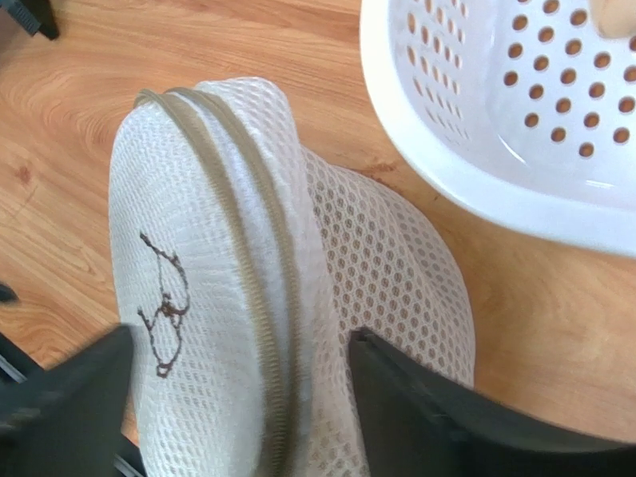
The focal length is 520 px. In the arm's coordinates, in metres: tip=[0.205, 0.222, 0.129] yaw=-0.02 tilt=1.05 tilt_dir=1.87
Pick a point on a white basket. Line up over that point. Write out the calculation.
White basket: pixel (581, 134)
Where the gripper would land: (359, 329)
Gap right in the picture ≈ 0.095 m
Gap up in the picture ≈ 0.078 m
Picture right, in the arm's axes = (cos(yaw), sin(yaw)) = (cos(-0.02), sin(-0.02)) = (1.000, -0.020)
Picture up, in the arm's axes = (-sin(yaw), cos(yaw)) = (0.020, 1.000)
Move = gap right × picture right + gap up × picture up = 0.095 × (1.000, -0.020) + 0.078 × (0.020, 1.000) = (0.097, 0.076) m
Goal = tip + move = (0.205, 0.222) + (0.097, 0.076) = (0.302, 0.298) m
Length of the move = √(0.097² + 0.076²) = 0.123 m
Lined up to begin with (within 0.02 m)? 0.123 ≥ 0.02, so no
